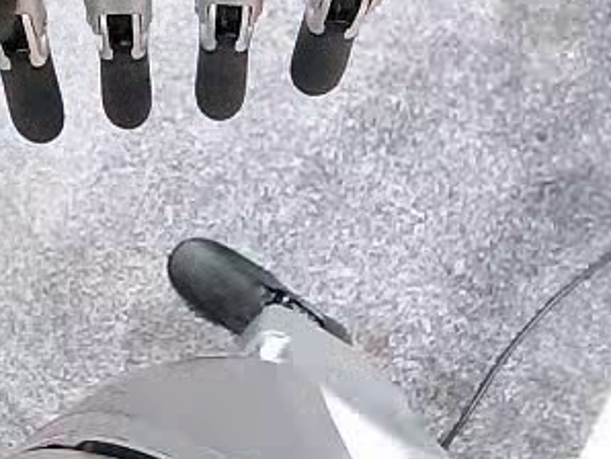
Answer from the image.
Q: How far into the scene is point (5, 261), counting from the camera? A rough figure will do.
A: 24 inches
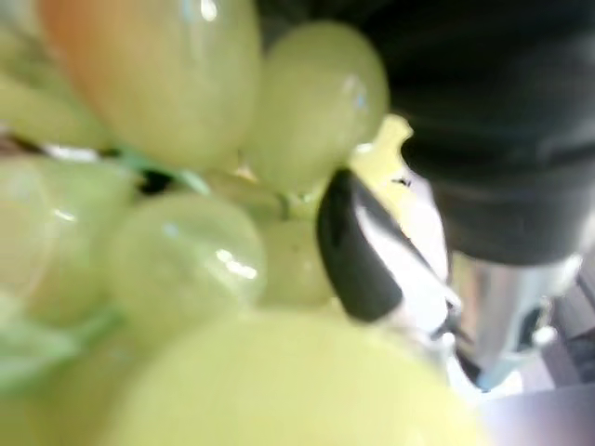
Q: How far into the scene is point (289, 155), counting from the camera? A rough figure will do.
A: 3 inches
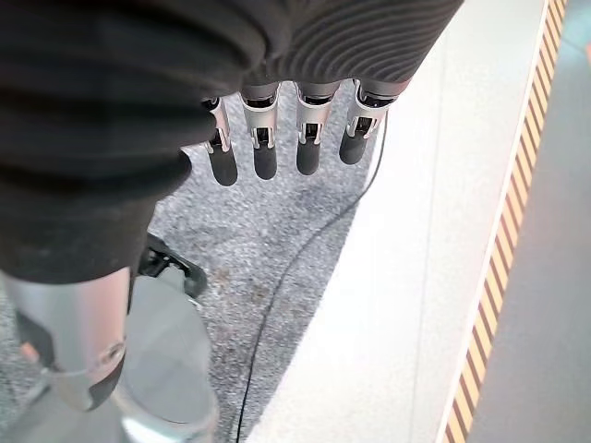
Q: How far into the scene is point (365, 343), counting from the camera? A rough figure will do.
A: 25 inches
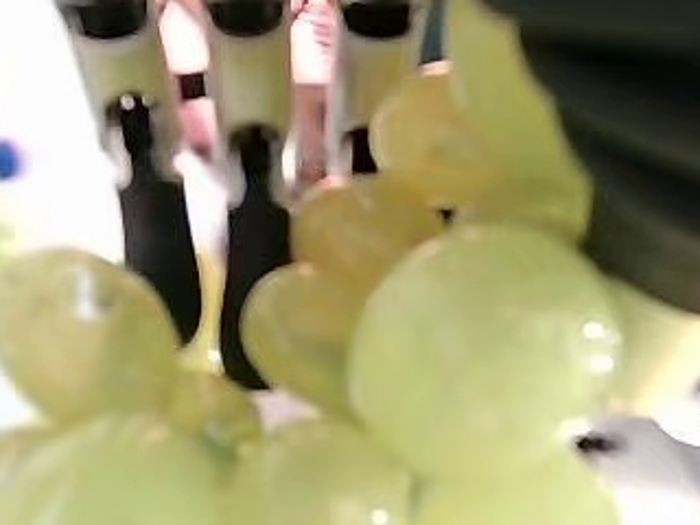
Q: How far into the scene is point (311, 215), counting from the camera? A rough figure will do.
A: 4 inches
